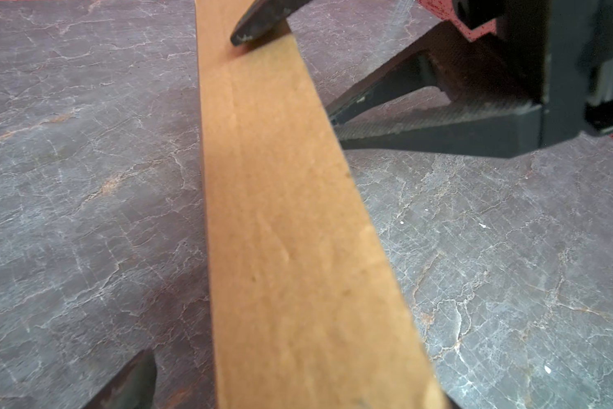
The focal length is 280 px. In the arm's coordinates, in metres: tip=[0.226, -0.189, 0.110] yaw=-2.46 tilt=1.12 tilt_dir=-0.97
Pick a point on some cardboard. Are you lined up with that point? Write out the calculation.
Cardboard: at (270, 156)
Where the gripper would land, going straight down: (266, 365)
Error right in the image: about -0.008 m
Error up in the image: about 0.040 m
Image right, in the arm's axes = (cos(yaw), sin(yaw)) = (cos(-2.46), sin(-2.46)) = (-0.777, -0.630)
Image up, in the arm's axes = (-sin(yaw), cos(yaw)) = (0.630, -0.777)
Move = error right * image right + error up * image up = -0.008 * (-0.777, -0.630) + 0.040 * (0.630, -0.777) = (0.031, -0.026) m
Target = tip + move = (0.226, -0.189) + (0.031, -0.026) = (0.257, -0.215) m
Distance to move = sqrt(0.031^2 + (-0.026)^2) = 0.040 m
Lined up (within 0.02 m)? 0.040 >= 0.02, so no
